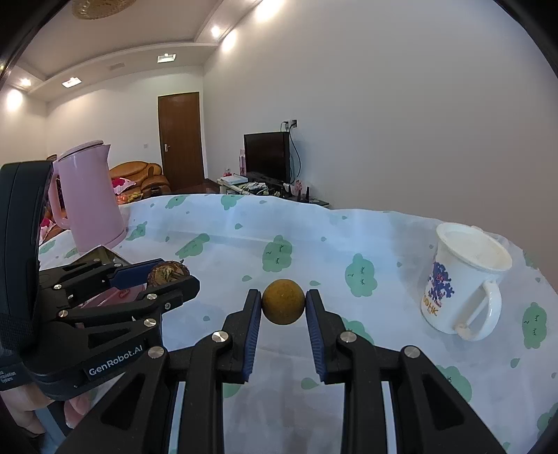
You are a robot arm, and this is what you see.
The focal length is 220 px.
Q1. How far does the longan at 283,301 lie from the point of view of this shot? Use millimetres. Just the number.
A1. 116

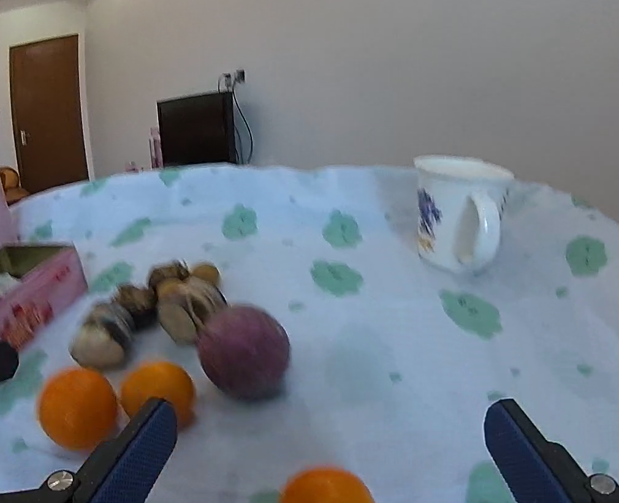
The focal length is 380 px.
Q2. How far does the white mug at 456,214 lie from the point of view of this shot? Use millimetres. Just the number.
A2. 314

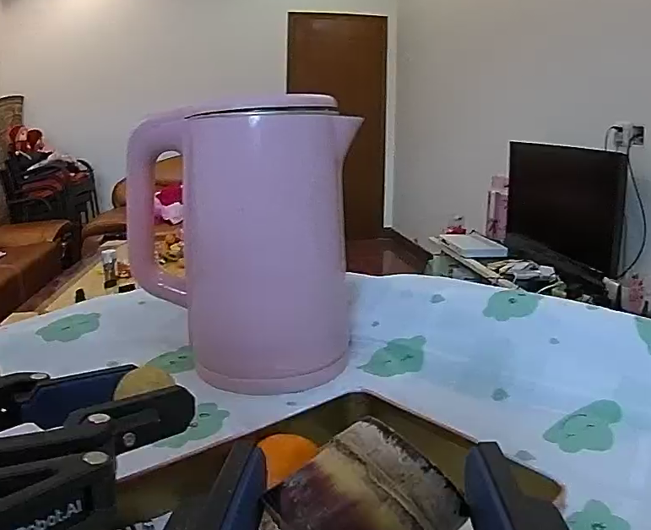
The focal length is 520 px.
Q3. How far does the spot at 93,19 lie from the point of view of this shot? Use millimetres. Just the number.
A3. 3833

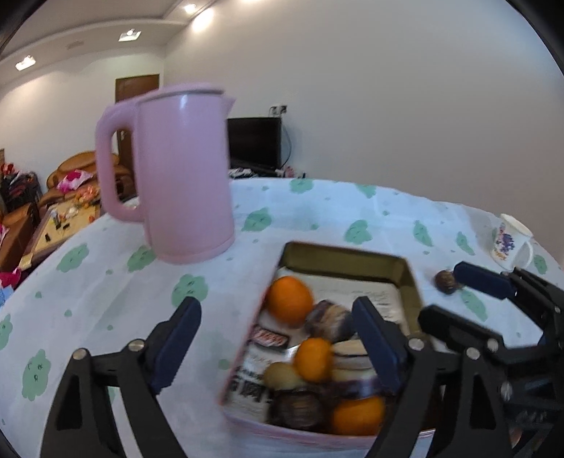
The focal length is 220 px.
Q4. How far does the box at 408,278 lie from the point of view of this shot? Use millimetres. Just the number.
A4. 211

